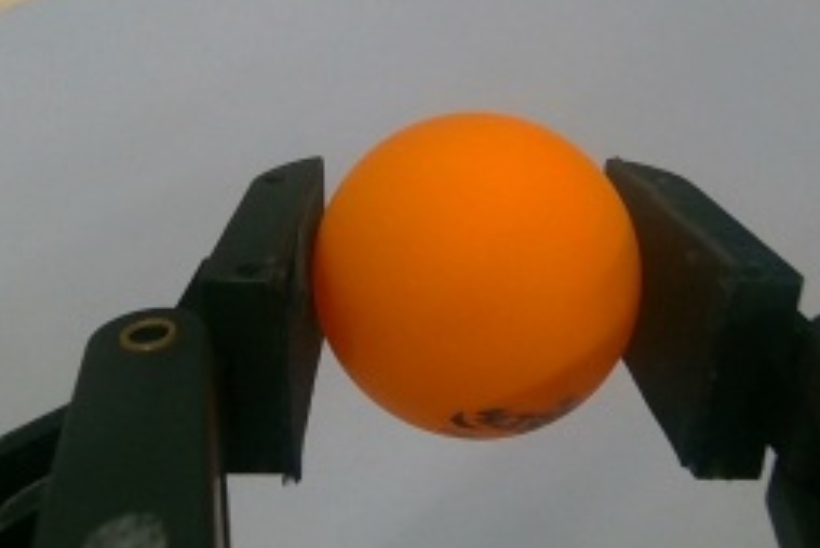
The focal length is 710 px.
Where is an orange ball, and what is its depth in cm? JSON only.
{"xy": [474, 274], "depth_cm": 7.9}
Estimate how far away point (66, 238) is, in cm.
24.6
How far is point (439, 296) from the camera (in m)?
0.080
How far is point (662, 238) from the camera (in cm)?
8.8
